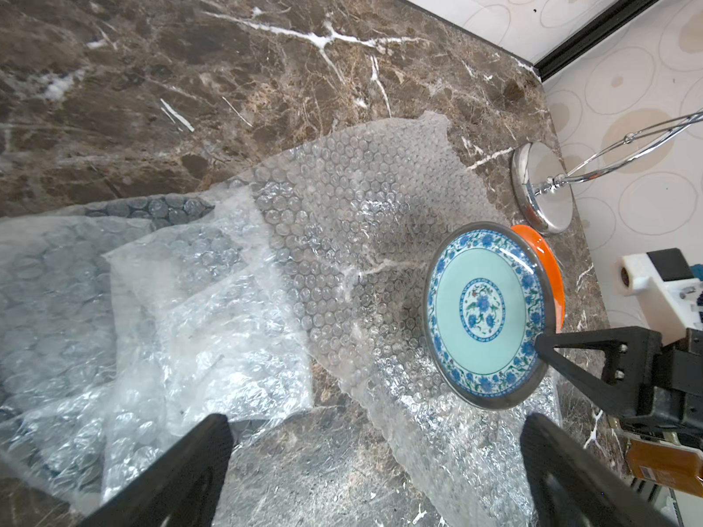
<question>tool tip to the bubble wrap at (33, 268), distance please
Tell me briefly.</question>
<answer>Something like 0.170 m.</answer>
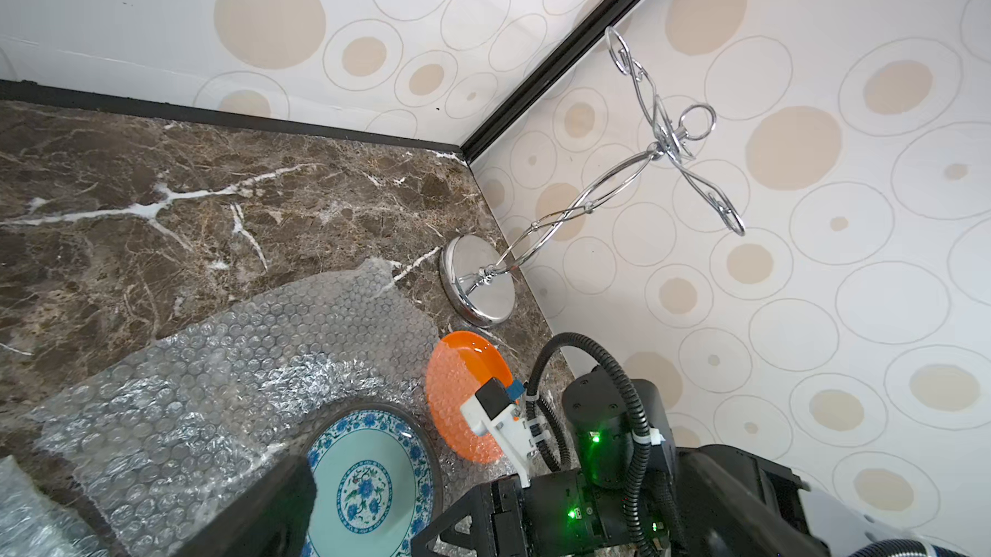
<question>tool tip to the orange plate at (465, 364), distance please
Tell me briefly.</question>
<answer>Something like 0.394 m.</answer>
